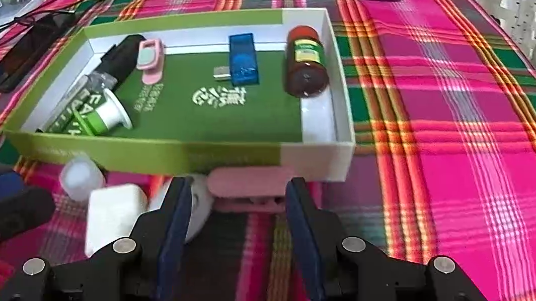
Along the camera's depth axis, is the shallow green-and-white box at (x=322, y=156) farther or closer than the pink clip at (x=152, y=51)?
closer
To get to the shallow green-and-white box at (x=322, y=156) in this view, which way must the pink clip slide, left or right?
right
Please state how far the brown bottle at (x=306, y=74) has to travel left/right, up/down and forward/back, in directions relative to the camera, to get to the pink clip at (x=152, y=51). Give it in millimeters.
left 116, then up 24, then forward 46
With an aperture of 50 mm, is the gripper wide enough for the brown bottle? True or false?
True
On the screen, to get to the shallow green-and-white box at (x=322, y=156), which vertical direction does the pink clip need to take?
down
